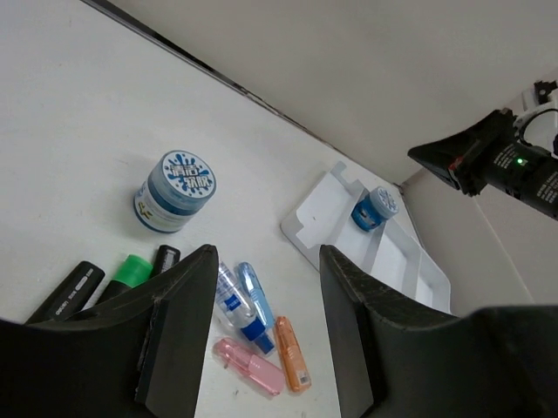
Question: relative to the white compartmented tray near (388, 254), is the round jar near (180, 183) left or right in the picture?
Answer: Left.

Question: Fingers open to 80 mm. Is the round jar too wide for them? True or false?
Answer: False.

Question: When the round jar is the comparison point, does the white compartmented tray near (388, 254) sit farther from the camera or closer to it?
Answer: Farther.

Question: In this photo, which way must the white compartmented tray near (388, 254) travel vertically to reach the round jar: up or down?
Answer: Up.

